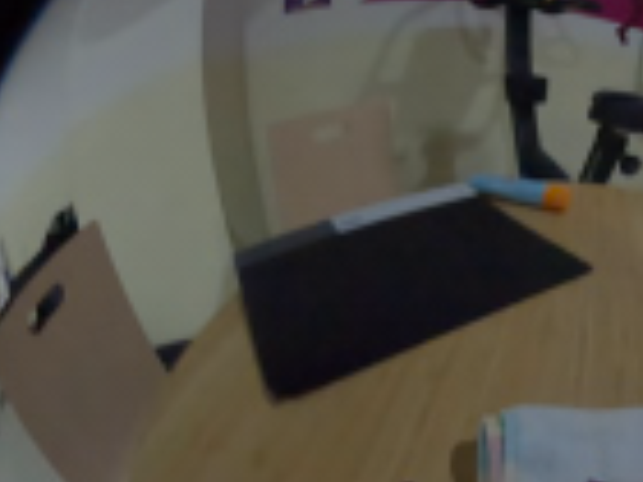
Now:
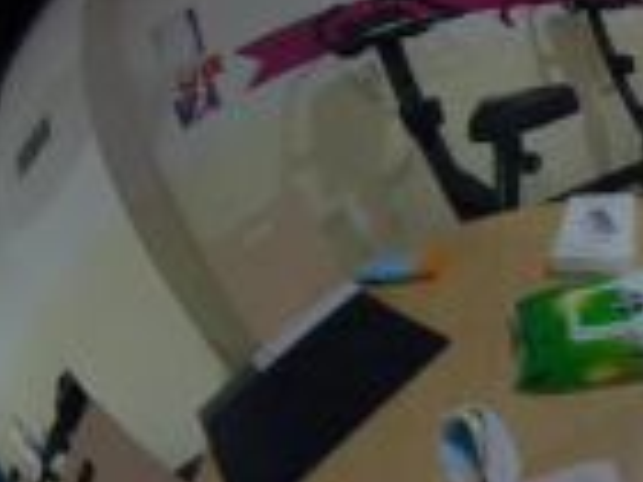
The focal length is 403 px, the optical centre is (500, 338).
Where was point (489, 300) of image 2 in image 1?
[626, 249]
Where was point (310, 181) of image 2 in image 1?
[385, 112]
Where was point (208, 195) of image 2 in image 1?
[281, 87]
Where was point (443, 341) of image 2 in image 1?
[584, 267]
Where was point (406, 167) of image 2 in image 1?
[482, 134]
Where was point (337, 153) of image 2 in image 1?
[422, 96]
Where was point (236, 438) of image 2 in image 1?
[288, 290]
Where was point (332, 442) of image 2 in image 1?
[442, 325]
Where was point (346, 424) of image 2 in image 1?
[464, 310]
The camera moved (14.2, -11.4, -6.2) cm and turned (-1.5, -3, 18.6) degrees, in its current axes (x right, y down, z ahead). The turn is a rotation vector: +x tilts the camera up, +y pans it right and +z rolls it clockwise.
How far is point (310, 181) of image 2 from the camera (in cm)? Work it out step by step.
In image 1: (385, 112)
Lens distortion: too large to triangulate
Depth by eye ~ 156.9 cm
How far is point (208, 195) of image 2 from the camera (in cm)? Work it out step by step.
In image 1: (281, 87)
Lens distortion: too large to triangulate
Depth by eye ~ 132.8 cm
